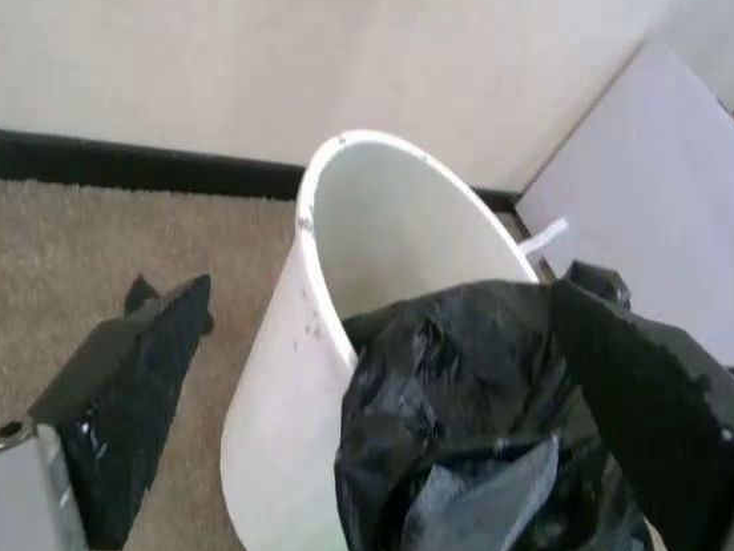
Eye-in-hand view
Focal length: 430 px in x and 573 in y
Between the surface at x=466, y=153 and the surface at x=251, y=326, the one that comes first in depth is the surface at x=251, y=326.
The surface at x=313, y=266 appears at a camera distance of 26.9 cm.
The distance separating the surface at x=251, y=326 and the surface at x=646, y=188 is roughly 88.5 cm.
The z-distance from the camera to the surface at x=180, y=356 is 10.4 cm.
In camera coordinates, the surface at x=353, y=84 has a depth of 64.6 cm.
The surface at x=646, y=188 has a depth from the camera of 96.9 cm.
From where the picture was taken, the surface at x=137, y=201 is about 55.1 cm away.
